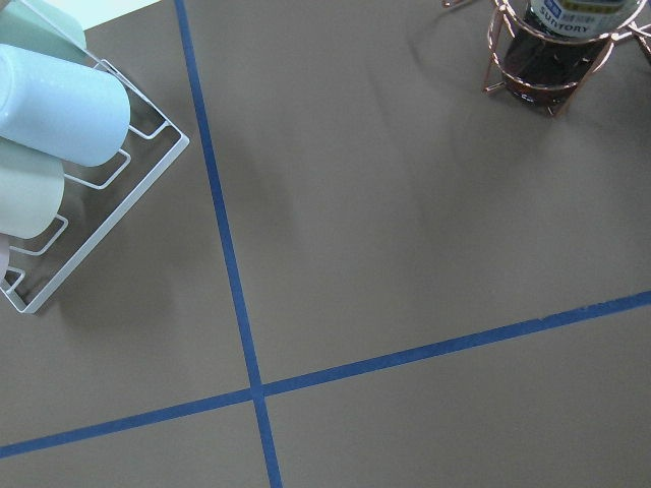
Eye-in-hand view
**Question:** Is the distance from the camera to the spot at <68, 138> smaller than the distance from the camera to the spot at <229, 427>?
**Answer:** yes

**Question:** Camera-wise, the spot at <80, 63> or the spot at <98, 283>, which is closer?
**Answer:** spot at <80, 63>

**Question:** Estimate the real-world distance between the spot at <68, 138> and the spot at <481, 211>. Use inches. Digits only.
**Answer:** 12.5

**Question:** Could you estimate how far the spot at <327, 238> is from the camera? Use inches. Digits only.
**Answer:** 16.0

